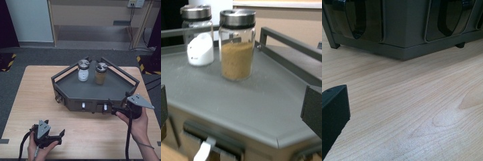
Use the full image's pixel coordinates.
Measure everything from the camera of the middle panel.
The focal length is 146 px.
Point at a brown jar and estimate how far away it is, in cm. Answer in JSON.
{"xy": [236, 47], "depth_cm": 22.8}
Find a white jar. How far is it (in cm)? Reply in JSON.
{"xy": [200, 37], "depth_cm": 27.1}
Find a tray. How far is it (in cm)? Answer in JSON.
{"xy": [213, 93], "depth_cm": 22.5}
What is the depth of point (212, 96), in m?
0.219
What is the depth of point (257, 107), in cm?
19.7
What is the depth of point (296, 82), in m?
0.246
